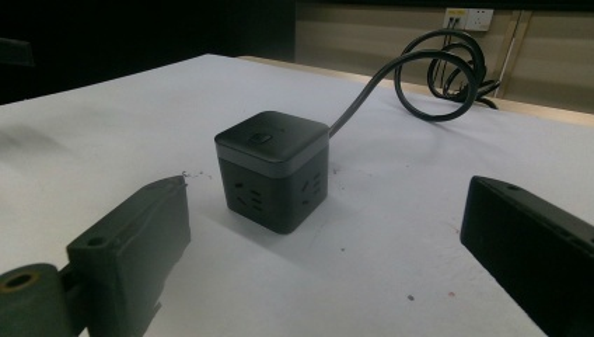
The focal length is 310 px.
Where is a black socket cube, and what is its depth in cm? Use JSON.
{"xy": [273, 148], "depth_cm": 18.1}
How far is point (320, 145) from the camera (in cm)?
19.9
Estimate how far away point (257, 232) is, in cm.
20.4
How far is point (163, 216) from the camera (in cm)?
7.9
